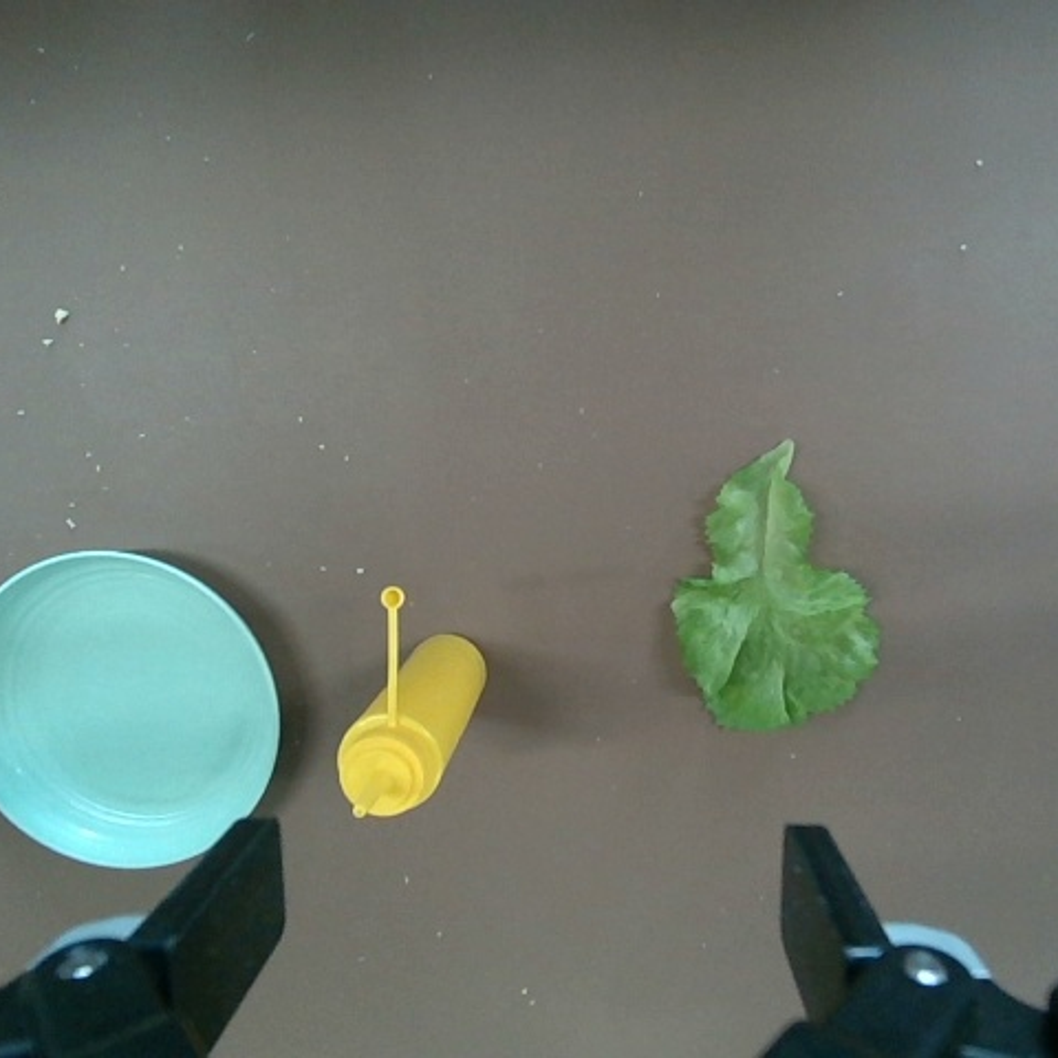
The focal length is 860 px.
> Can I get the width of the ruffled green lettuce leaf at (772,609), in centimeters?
9.3
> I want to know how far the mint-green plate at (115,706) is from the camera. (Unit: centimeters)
52.5
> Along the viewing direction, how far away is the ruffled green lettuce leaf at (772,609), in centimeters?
49.9
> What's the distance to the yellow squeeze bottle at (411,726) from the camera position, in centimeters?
38.1
